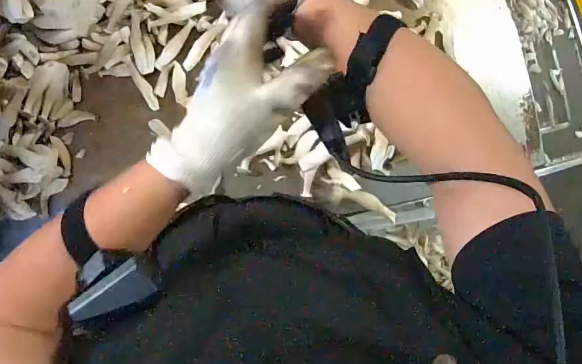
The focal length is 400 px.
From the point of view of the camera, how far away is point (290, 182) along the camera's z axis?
588 mm

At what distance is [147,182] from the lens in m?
0.260

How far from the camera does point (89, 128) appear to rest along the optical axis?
0.556 m

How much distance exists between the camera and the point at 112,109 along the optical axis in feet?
1.850

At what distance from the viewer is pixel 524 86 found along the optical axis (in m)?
0.666

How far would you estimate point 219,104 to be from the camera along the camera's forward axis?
261mm

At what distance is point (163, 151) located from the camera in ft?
0.885

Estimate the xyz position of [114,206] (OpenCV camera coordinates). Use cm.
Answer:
(-12.0, 1.8, 25.6)

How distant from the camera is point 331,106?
307 millimetres

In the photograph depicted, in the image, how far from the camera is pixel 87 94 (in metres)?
0.551
